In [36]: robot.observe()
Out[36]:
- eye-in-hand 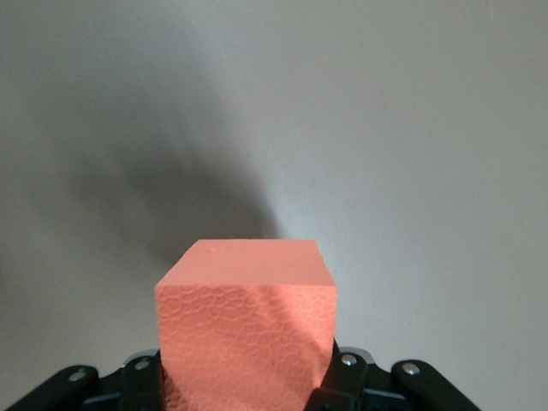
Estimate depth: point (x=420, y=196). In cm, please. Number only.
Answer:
24.5
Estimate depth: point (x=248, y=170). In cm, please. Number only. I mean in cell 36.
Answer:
23.3
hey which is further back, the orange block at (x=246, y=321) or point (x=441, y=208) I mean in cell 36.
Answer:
point (x=441, y=208)
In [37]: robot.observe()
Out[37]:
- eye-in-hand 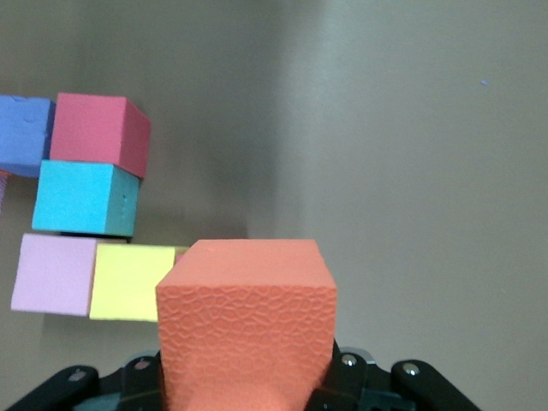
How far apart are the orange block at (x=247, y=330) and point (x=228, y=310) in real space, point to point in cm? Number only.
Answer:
0.9
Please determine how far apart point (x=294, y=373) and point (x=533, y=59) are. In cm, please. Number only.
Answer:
42.0
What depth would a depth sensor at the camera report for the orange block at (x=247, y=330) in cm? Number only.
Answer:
10.6
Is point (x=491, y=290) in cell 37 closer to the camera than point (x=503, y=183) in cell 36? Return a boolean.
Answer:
False
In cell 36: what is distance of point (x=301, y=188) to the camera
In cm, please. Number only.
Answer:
23.7
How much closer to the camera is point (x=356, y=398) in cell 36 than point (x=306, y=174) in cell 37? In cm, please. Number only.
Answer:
24.5
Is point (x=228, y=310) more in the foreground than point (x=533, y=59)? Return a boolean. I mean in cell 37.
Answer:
True
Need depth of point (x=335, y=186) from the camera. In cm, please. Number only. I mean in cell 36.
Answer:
23.9
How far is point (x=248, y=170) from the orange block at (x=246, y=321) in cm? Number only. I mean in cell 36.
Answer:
14.2
